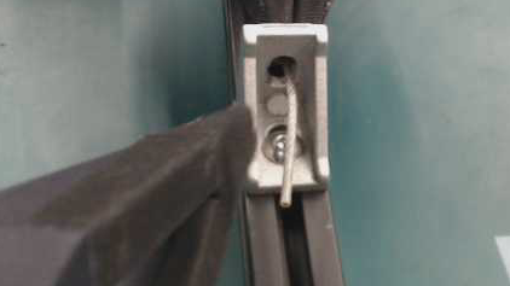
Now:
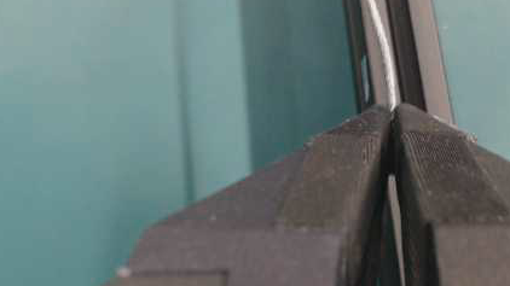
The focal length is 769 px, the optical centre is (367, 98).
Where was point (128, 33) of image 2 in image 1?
out of view
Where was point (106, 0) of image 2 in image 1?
out of view
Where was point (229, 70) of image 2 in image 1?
out of view
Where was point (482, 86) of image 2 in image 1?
out of view
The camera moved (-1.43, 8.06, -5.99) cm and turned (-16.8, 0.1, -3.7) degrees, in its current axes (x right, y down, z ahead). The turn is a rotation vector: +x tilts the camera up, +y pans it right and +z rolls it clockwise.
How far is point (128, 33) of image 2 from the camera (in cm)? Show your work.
Match in image 1: out of view, so can't triangulate
Depth ≈ 21.7 cm
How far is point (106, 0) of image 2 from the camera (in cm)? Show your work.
Match in image 1: out of view, so can't triangulate
Depth ≈ 22.0 cm
